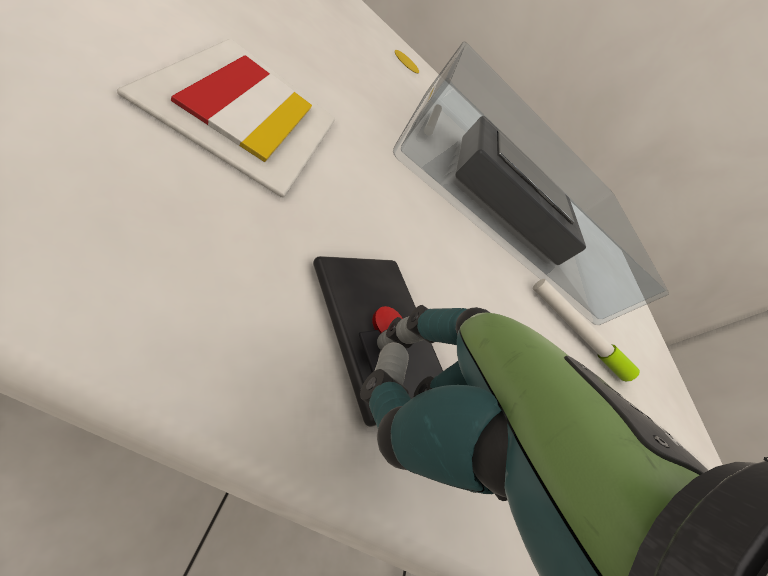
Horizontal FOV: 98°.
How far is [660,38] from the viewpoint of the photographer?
993 mm

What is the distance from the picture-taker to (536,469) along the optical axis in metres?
0.073

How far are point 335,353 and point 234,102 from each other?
0.217 m

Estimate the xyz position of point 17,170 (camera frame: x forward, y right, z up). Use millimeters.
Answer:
(163, -178, 57)

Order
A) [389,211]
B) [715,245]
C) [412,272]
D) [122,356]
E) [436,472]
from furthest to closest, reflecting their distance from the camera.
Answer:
[715,245] > [389,211] > [412,272] > [122,356] > [436,472]

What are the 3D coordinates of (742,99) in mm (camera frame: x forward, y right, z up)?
(1040, 1108, 583)

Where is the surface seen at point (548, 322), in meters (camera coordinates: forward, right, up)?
(0.420, 0.205, -0.043)

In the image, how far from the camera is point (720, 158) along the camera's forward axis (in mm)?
1154

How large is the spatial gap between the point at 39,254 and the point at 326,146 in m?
0.242

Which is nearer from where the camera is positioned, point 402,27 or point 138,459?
point 138,459

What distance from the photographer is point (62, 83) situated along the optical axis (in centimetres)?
20.1

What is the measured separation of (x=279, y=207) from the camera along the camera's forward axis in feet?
0.828

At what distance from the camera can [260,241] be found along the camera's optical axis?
22.6cm

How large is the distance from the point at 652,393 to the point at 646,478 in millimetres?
574

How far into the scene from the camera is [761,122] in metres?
1.066

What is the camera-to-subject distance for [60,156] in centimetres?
17.8

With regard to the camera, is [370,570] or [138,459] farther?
[370,570]

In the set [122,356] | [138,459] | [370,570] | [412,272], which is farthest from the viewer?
[370,570]

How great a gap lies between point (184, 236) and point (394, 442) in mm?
166

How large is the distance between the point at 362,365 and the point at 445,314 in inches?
3.03

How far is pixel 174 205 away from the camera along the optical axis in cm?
20.2

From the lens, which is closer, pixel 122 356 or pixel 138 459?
pixel 122 356

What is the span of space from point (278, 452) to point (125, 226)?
0.469 feet
